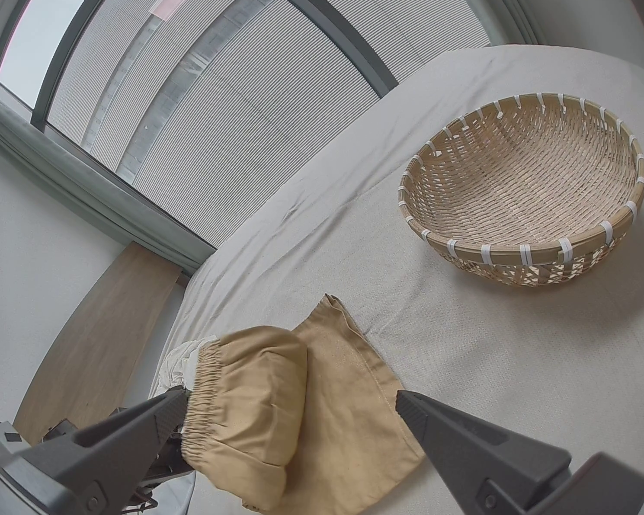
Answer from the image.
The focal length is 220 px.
**Depth reading at the point at (x=230, y=110)?**
39.3 inches

**nearer the camera? the point at (x=149, y=120) or the point at (x=187, y=227)**
The point at (x=149, y=120)

**For my depth test, please say which of the point at (x=292, y=250) and the point at (x=376, y=420) is the farther object.**
The point at (x=292, y=250)

**Relative to the camera, is the point at (x=377, y=268) farther off than the point at (x=290, y=155)?**
No

**Give the 3D distance separating the point at (x=377, y=268) and the point at (x=376, y=420).**
8.0 inches

**Please determine how far apart the point at (x=292, y=250) and the point at (x=230, y=110) are.**
37.7 inches

